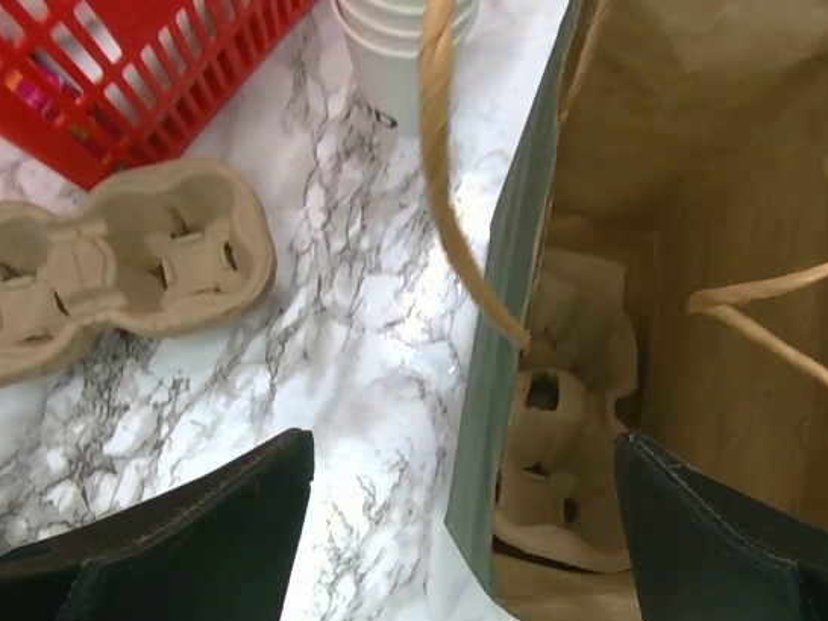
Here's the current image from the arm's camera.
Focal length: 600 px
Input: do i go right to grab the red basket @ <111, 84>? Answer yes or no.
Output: No.
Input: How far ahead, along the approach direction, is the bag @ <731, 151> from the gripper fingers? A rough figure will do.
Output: 0.18 metres.
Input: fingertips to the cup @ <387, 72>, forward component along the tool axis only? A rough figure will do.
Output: 0.30 metres.
